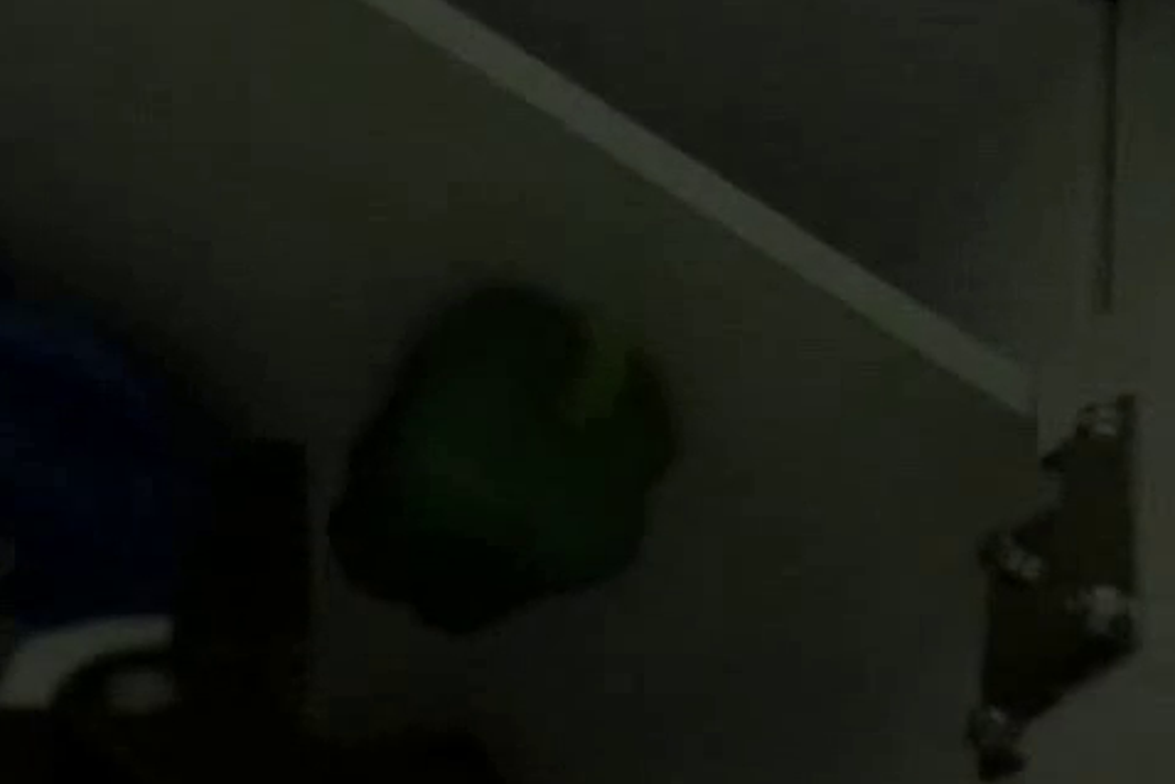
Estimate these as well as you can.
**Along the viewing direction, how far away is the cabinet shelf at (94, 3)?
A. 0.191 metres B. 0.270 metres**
B.

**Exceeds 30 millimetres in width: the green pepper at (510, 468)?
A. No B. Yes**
B.

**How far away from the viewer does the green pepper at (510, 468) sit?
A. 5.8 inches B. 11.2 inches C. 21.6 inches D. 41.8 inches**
B.

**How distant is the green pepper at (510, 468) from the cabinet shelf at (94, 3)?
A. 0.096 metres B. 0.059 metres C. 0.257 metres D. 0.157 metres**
A.

